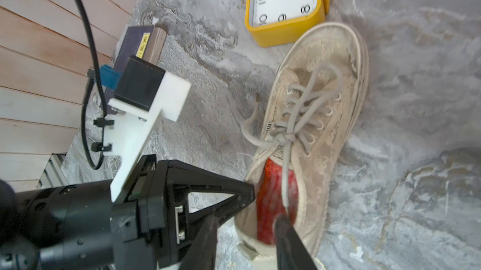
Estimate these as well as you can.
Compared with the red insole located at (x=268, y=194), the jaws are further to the left in the image.
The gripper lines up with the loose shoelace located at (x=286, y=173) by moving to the right.
